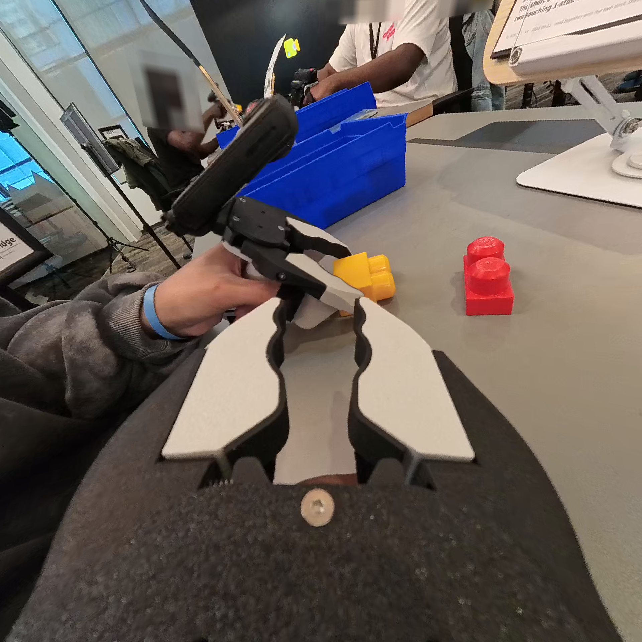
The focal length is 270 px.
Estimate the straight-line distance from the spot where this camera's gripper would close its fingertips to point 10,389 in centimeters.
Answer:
26.2

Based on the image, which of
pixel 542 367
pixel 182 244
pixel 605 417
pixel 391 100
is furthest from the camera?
pixel 182 244

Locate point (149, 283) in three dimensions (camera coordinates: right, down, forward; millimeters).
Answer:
(-160, -35, 251)

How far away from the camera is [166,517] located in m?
0.048

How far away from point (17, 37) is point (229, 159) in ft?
18.761

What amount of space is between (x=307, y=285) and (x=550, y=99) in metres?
3.410

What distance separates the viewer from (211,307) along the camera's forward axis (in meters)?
0.234

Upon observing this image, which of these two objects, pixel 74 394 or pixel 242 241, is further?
pixel 74 394

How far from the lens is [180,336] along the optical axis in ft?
0.839

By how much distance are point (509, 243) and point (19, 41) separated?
5847mm

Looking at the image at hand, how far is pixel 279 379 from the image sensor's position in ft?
0.269

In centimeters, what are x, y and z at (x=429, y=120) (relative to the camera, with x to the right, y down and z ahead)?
(30.2, -55.9, 75.1)

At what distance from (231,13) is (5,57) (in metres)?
2.844

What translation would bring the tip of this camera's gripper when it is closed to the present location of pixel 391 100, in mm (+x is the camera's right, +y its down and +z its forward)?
(308, -950, 1027)

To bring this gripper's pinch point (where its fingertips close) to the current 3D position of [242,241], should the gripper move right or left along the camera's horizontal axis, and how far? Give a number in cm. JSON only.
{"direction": "left", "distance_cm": 6.2}

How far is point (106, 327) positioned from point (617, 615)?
34.9 cm

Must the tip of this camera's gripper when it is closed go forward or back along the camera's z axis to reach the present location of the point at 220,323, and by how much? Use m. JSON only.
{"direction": "forward", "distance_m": 0.203}

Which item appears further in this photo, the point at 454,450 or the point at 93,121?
the point at 93,121

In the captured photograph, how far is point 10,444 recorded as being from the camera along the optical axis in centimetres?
18.9

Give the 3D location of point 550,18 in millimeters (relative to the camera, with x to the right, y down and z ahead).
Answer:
(210, -276, 246)

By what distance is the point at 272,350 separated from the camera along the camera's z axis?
9.4 cm

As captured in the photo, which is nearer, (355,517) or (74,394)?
(355,517)

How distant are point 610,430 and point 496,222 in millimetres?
243

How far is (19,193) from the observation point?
3507mm

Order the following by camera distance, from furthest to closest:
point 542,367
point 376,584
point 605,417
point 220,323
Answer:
point 220,323
point 542,367
point 605,417
point 376,584

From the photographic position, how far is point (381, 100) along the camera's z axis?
47.33 inches

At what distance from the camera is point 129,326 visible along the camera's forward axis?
23.5cm
